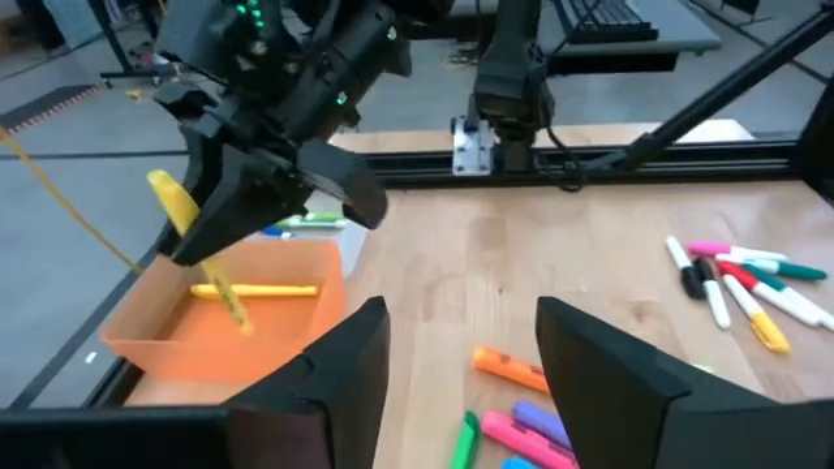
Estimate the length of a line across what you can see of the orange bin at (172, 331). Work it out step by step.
True size ≈ 19.8 cm
Edge pixels: (117, 310), (344, 310)
Size in pixels = 344 − 117 = 227 px
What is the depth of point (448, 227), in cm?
51.9
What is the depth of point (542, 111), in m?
0.52
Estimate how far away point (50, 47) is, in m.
4.35
